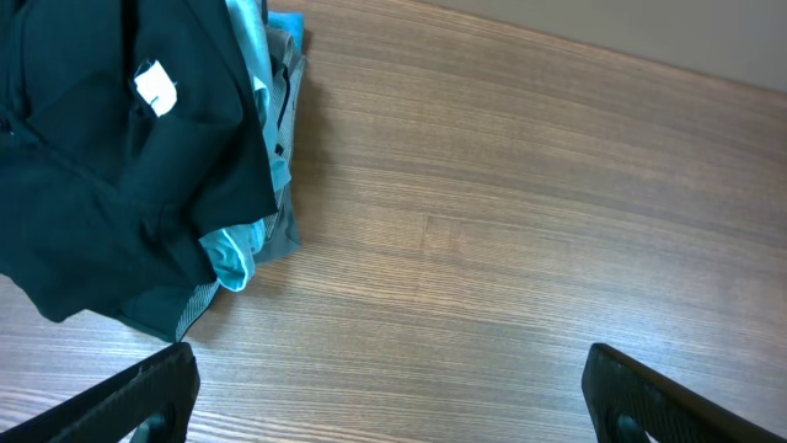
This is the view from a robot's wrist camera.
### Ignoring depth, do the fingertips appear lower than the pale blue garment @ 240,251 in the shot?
Yes.

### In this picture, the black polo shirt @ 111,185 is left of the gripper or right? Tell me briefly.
Easy: left.

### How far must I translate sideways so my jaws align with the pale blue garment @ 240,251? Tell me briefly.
4.7 in to the left or so.

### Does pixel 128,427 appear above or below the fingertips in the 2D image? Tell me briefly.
In the 2D image, pixel 128,427 is below the fingertips.

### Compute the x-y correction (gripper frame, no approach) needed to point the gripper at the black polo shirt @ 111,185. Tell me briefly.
Shift 7.5 in to the left and 0.9 in down.

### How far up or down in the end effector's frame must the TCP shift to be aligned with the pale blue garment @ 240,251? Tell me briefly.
You'd move 3.3 in down.

